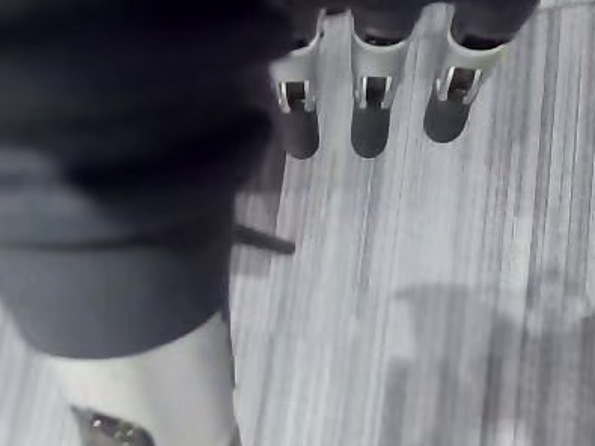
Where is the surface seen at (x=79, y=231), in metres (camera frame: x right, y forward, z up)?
(-0.024, 0.052, -0.001)

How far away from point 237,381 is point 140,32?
0.794 m

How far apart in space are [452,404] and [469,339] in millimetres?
92

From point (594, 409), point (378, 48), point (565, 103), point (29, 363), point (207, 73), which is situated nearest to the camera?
point (207, 73)

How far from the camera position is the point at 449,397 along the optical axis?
1.962 feet

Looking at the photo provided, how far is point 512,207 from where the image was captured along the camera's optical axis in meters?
0.634

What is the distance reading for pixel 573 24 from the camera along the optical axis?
67.1cm

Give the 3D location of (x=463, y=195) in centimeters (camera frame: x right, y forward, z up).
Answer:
(24.8, 67.5, 4.1)

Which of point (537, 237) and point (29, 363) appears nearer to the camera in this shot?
point (537, 237)

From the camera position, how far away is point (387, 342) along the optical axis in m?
0.664

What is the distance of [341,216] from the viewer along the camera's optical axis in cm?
77.2

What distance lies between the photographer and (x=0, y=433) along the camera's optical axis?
3.493 feet

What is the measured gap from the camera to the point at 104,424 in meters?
0.064

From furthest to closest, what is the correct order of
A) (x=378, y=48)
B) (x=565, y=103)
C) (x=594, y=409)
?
(x=565, y=103)
(x=594, y=409)
(x=378, y=48)

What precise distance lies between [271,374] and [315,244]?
23.2cm

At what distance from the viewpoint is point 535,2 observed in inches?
3.13

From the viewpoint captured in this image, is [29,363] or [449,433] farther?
[29,363]

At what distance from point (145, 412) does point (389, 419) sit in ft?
2.102

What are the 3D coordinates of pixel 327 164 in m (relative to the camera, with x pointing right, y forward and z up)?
(0.054, 0.819, 0.103)

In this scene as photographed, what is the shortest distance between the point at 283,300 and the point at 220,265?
724mm

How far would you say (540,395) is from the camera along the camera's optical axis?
546 mm

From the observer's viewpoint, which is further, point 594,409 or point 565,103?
point 565,103

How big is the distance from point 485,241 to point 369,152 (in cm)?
51.5
